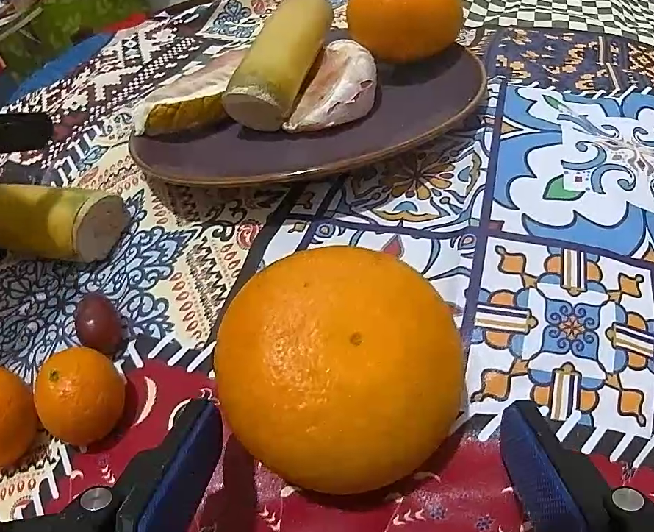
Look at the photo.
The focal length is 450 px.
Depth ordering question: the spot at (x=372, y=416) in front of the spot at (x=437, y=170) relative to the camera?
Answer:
Yes
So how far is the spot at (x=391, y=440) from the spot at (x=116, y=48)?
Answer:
Around 40.3 cm
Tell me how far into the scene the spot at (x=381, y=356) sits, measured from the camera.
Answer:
Around 9.5 cm
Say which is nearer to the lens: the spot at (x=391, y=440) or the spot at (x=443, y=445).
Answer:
The spot at (x=391, y=440)
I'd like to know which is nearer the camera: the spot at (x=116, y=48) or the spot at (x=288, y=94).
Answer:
The spot at (x=288, y=94)
